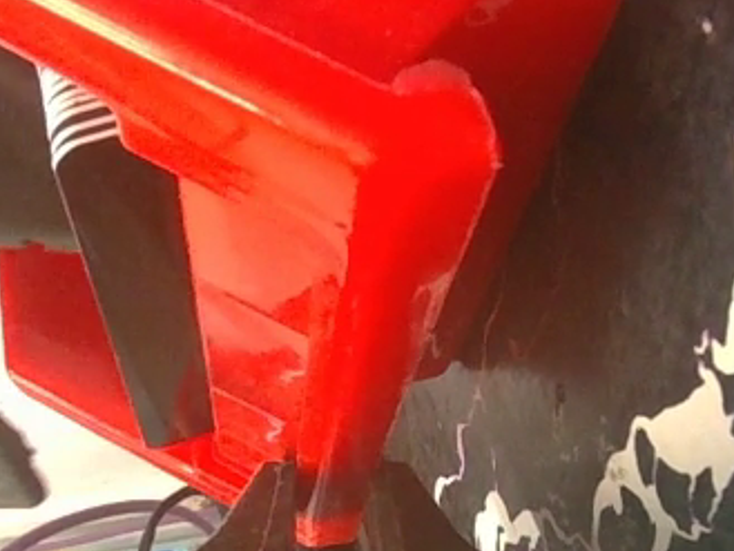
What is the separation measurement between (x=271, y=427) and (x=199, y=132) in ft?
0.249

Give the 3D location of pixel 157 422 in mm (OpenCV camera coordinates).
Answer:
(-34, 24, 154)

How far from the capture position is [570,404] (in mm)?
129

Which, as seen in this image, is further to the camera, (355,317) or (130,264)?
(130,264)

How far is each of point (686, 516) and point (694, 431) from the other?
0.010 meters

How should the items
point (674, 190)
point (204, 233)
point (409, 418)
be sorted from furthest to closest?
point (409, 418)
point (204, 233)
point (674, 190)

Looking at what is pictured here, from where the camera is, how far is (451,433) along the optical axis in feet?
0.596

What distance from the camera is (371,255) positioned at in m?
0.081

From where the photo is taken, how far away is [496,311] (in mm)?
152

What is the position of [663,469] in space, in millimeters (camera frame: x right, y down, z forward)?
(33, 22, 106)

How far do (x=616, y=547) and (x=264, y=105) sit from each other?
2.99 inches

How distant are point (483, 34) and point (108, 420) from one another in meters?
0.116

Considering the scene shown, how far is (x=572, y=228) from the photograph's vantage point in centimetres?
12.2

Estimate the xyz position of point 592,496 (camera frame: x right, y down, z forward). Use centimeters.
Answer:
(2.9, 2.9, 12.4)

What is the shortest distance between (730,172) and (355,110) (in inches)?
1.50

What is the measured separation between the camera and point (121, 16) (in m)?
0.075

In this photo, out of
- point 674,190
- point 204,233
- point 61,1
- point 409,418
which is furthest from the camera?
point 409,418

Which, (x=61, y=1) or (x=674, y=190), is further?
(x=674, y=190)

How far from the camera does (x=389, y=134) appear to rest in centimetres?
7.3

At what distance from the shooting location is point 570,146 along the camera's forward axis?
0.397ft

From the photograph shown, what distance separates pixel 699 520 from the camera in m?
0.101

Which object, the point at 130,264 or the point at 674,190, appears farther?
the point at 130,264
